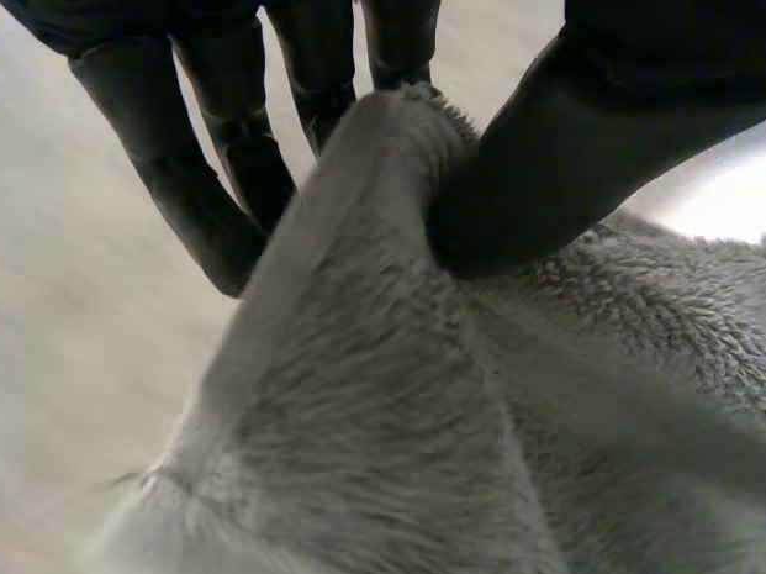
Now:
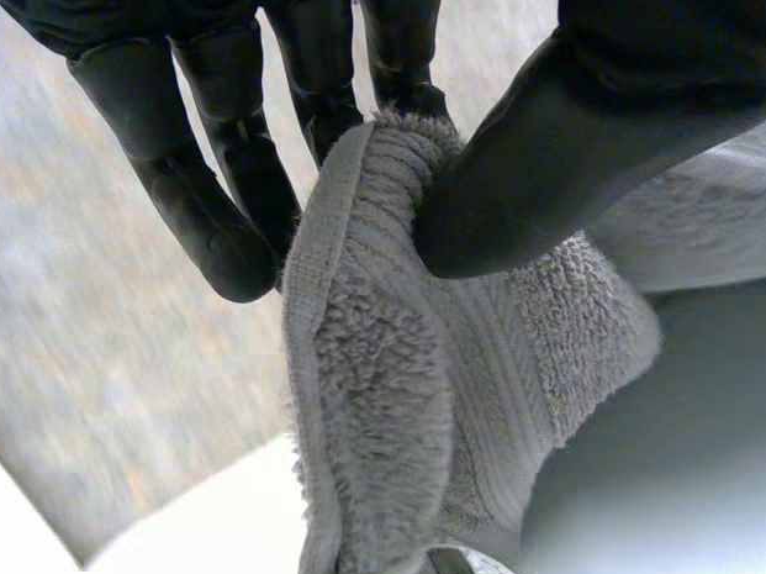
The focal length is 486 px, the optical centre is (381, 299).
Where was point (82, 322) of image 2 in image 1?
[47, 502]
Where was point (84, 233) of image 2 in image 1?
[41, 410]
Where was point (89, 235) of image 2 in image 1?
[46, 410]
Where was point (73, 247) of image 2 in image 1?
[30, 426]
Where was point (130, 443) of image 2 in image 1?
out of view
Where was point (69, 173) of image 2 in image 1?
[19, 352]
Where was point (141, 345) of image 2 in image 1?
[113, 512]
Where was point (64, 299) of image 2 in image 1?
[26, 481]
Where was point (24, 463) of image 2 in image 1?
out of view
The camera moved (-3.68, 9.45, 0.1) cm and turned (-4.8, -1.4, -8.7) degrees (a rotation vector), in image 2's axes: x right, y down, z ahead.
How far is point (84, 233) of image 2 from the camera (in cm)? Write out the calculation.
Match in image 1: (41, 410)
Lens distortion: small
With the camera's turn undone = (41, 410) rotated by (4.8, 1.4, 8.7) degrees = (53, 317)
Parallax in y = 317 − 233 = 84 px
Pixels from centre = 317 − 299 = 18 px
Depth = (focal length × move down − pixels from centre × move ahead) ÷ parallax = (486 × 9.45 − 18 × 0.1) ÷ 84 = (4592.7 − 1.8) ÷ 84 = 4590.9 ÷ 84 = 54.7 cm
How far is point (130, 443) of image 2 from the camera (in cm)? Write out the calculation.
Match in image 1: out of view, so can't triangulate
Depth by eye ≈ 57.2 cm
